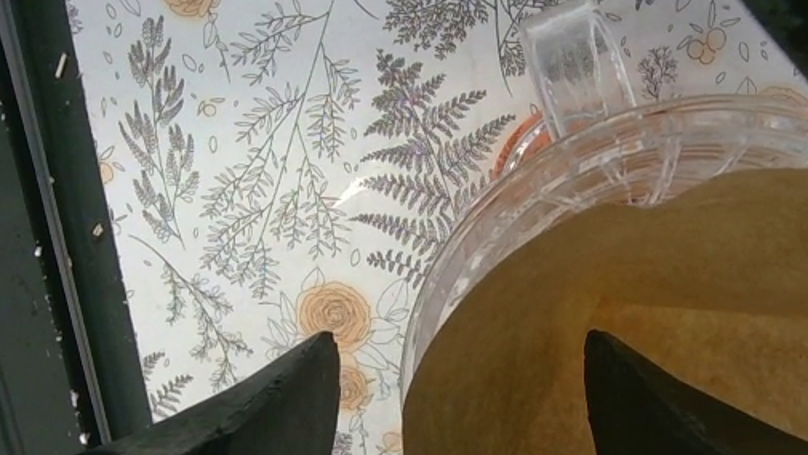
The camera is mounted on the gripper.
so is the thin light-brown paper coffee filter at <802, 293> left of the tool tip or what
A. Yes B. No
B
